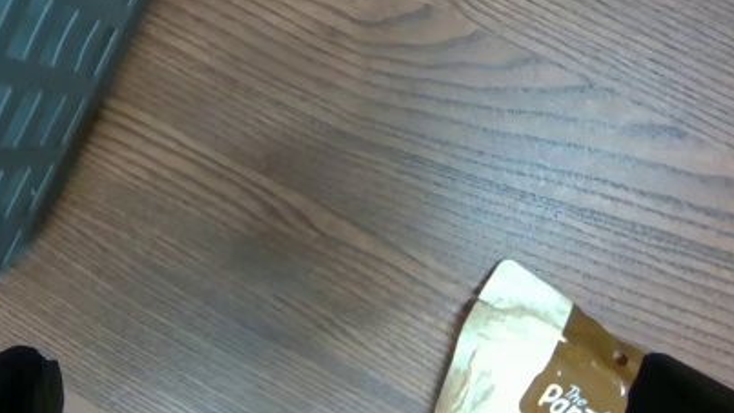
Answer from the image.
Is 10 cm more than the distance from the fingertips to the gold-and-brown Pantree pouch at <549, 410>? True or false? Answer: False.
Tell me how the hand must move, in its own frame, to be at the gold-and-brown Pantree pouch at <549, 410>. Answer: Right: 10.8 cm, down: 16.4 cm, forward: 14.3 cm.
